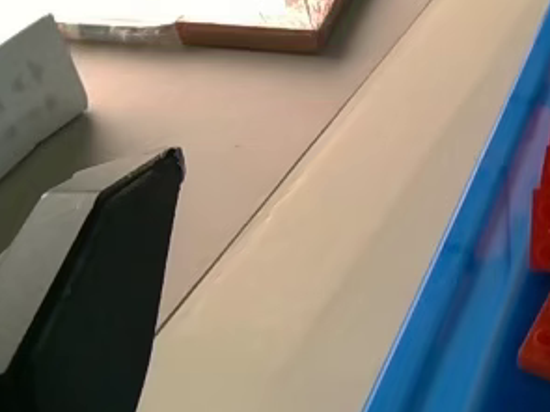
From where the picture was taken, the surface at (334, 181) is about 0.331 m away.
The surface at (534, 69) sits 0.267 m from the camera.
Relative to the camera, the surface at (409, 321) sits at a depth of 0.199 m.
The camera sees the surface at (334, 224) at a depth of 0.311 m.
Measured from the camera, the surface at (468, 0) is 0.418 m away.
